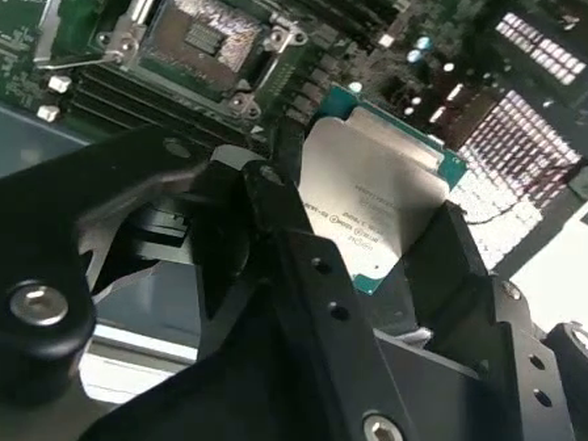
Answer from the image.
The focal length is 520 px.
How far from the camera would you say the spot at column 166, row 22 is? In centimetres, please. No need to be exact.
approximately 29 centimetres

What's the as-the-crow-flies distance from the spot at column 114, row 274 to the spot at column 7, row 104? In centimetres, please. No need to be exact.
approximately 27 centimetres

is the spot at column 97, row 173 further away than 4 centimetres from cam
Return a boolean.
true

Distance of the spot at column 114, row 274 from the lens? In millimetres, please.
approximately 99 millimetres

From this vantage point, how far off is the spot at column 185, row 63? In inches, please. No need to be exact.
approximately 12 inches

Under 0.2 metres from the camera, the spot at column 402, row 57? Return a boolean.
false

